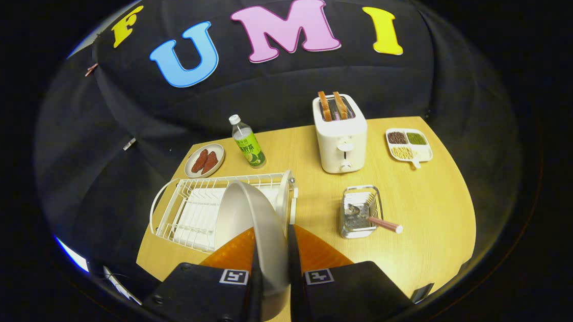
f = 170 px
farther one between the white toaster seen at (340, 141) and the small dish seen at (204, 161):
the small dish
